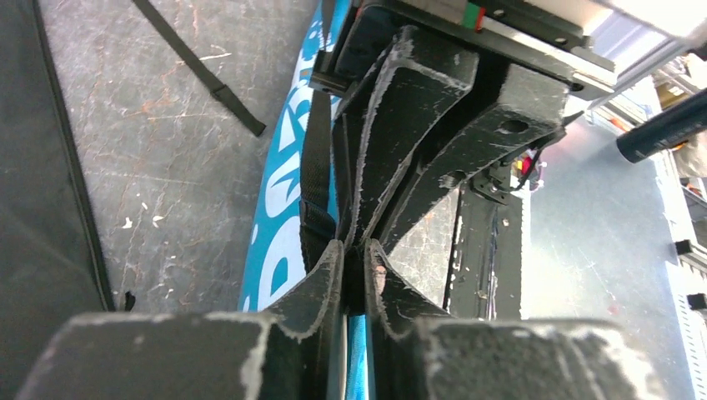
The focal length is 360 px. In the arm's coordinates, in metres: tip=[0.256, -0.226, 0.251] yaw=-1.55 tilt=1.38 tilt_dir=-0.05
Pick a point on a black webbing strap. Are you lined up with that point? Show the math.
Black webbing strap: at (318, 225)
Spot straight below the gripper: (267, 329)
Error right in the picture ≈ -0.006 m, ignoring height (the point only appears right of the landing spot because of the viewpoint)
Error up in the picture ≈ 0.025 m
Picture right, in the arm's axes = (cos(yaw), sin(yaw)) = (cos(-1.55), sin(-1.55)) = (0.021, -1.000)
Picture up, in the arm's axes = (-sin(yaw), cos(yaw)) = (1.000, 0.021)
Move = error right · picture right + error up · picture up = -0.006 · (0.021, -1.000) + 0.025 · (1.000, 0.021) = (0.025, 0.007) m
Target = tip + move = (0.256, -0.226) + (0.025, 0.007) = (0.281, -0.219) m
Length of the move = √(0.025² + 0.007²) = 0.026 m
Lined up (within 0.02 m)? 0.026 ≥ 0.02, so no
